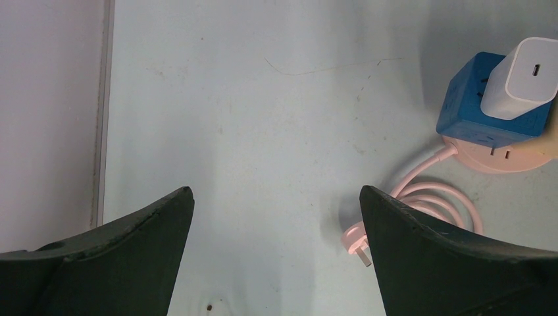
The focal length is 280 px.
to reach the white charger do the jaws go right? yes
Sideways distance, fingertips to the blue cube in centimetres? right: 15.4 centimeters
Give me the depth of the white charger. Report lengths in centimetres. 18.0 centimeters
